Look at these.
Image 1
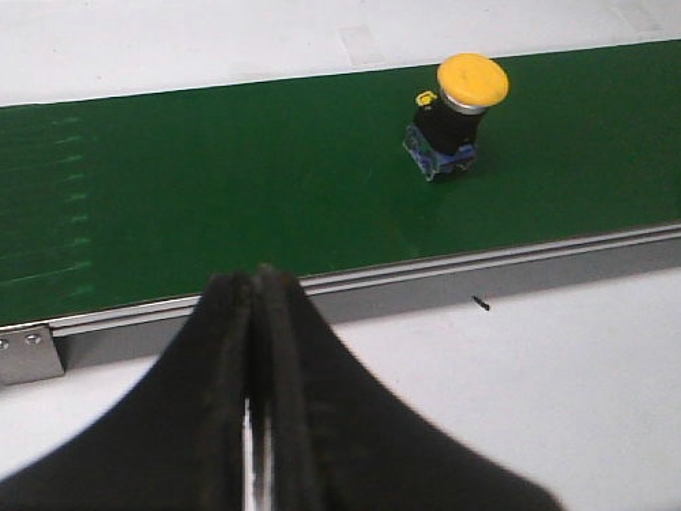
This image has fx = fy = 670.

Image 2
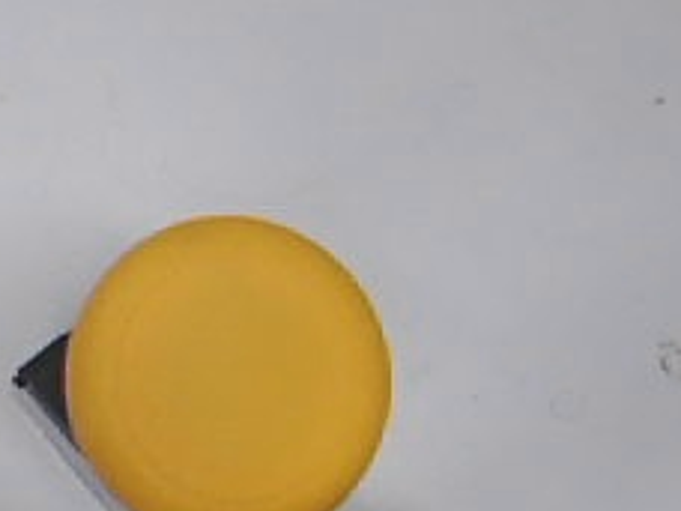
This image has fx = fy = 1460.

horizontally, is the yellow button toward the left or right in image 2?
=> left
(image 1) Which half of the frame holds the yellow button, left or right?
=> right
